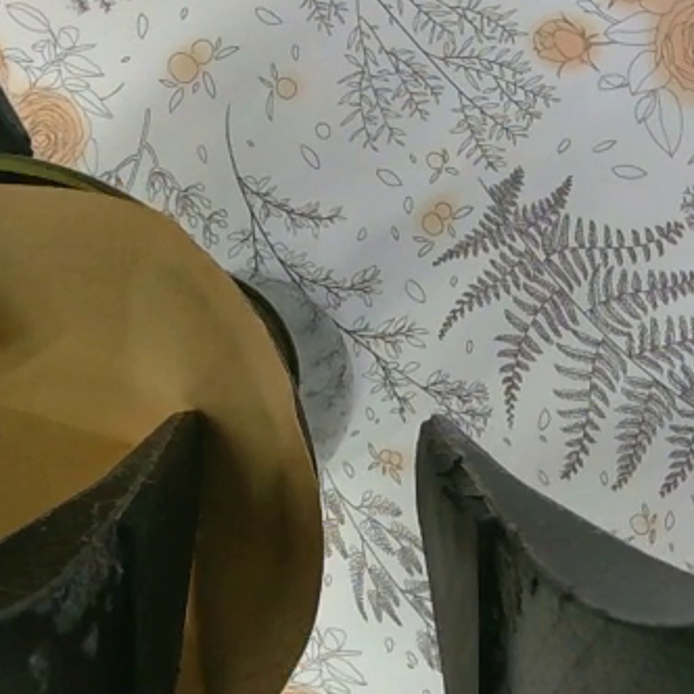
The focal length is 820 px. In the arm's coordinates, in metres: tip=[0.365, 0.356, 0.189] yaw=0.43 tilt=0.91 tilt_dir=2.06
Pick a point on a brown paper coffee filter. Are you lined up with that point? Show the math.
Brown paper coffee filter: at (74, 302)
Where the gripper would land if lowered vertically: (345, 393)
Error right in the picture ~ -0.035 m
Error up in the picture ~ 0.023 m
Picture right, in the arm's axes = (cos(yaw), sin(yaw)) = (cos(0.43), sin(0.43)) = (0.909, 0.417)
Picture up, in the arm's axes = (-sin(yaw), cos(yaw)) = (-0.417, 0.909)
Move = error right * picture right + error up * picture up = -0.035 * (0.909, 0.417) + 0.023 * (-0.417, 0.909) = (-0.041, 0.006) m
New position = tip + move = (0.365, 0.356) + (-0.041, 0.006) = (0.324, 0.362) m
Distance to move = sqrt((-0.041)**2 + 0.006**2) = 0.041 m
Lined up (within 0.02 m)? 0.041 >= 0.02, so no
